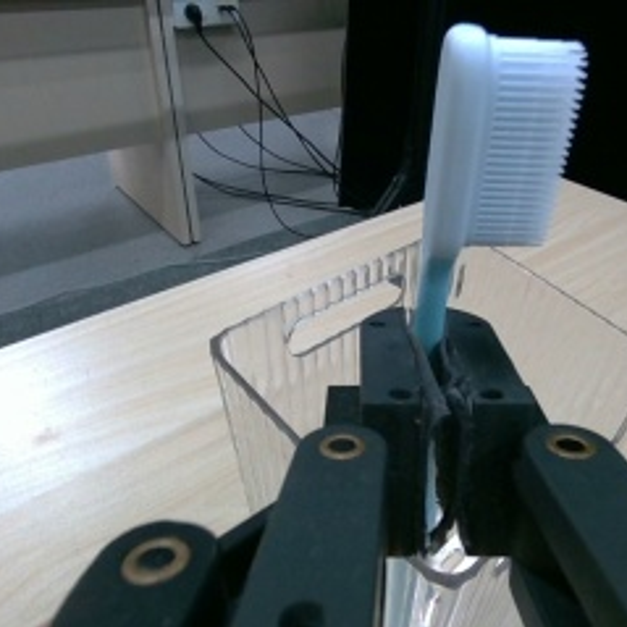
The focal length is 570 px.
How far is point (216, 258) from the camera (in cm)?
148.6
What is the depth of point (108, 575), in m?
0.054
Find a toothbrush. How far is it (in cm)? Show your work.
Pixel: (489, 145)
Edge pixels: (426, 183), (551, 203)
Span in pixels = sqrt((551 - 426)**2 + (203 - 183)**2) = 127 px
Actual span ~ 1.9 cm
Depth = focal length * actual span / span in pixels = 570 * 1.9 / 127 = 8.5 cm
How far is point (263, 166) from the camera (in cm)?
186.9
